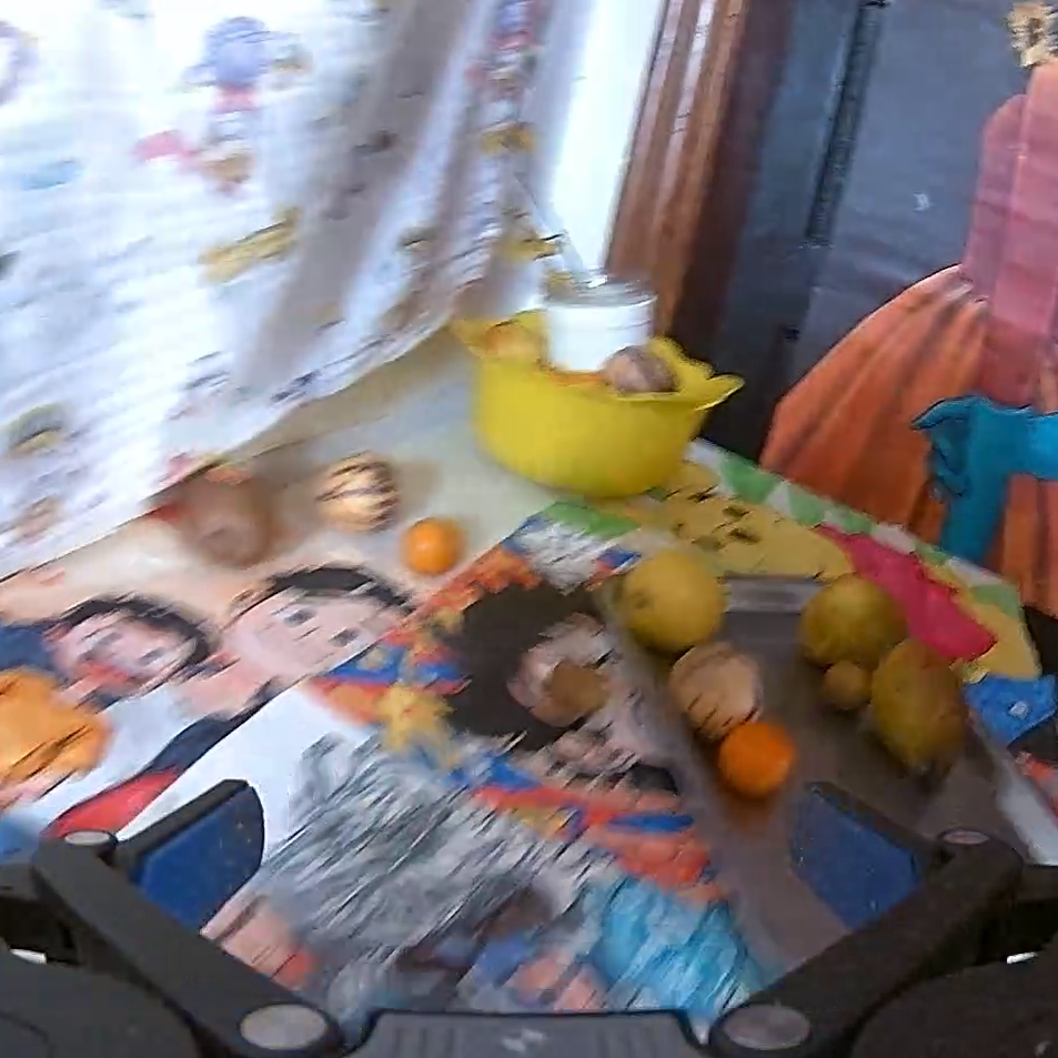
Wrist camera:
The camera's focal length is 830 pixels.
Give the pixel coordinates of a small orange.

(x=755, y=759)

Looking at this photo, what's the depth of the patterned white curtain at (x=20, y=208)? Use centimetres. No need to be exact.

23

